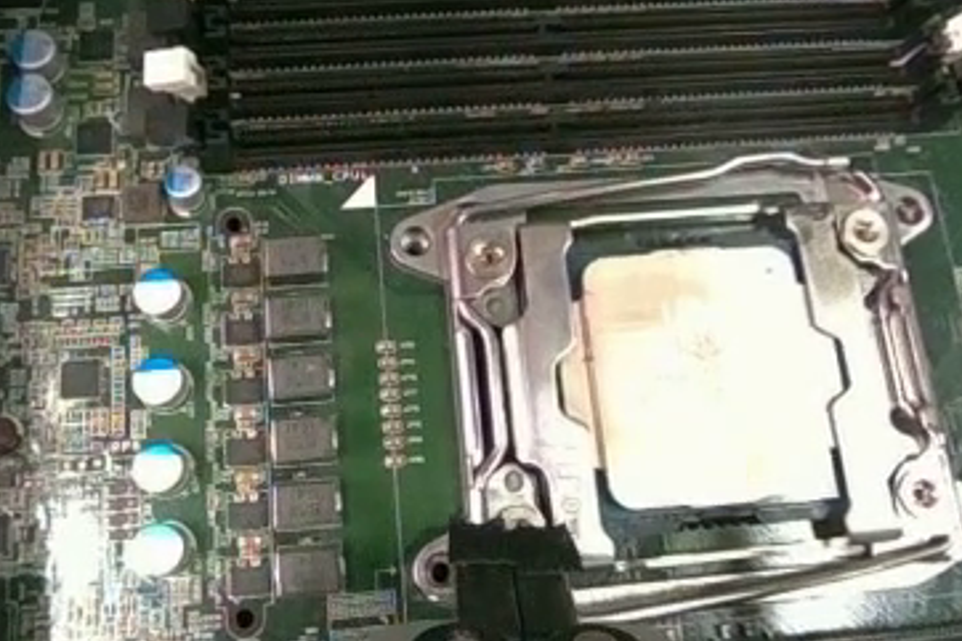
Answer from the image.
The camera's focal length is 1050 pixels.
Operator: Distance from the cpu seen at (702,365) to the motherboard seen at (1,291)? Answer in cm. Roughly is fine.
Robot: 12
Operator: Grasp planning: width of the cpu? Answer in cm. Roughly is fine.
Robot: 5
